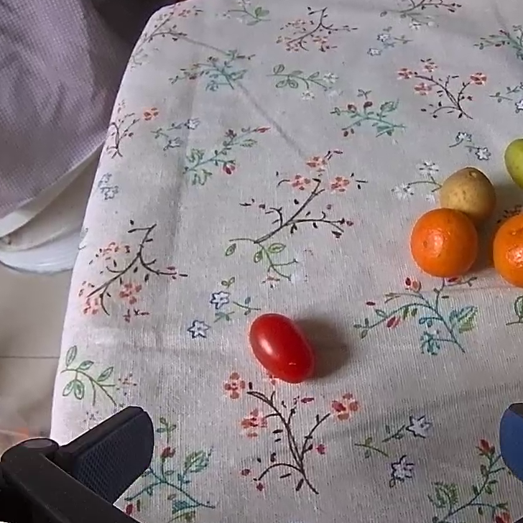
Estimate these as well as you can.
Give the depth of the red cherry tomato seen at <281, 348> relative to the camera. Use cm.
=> 20.4
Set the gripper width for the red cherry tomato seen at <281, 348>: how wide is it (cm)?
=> 2.0
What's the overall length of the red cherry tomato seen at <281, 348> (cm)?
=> 3.0
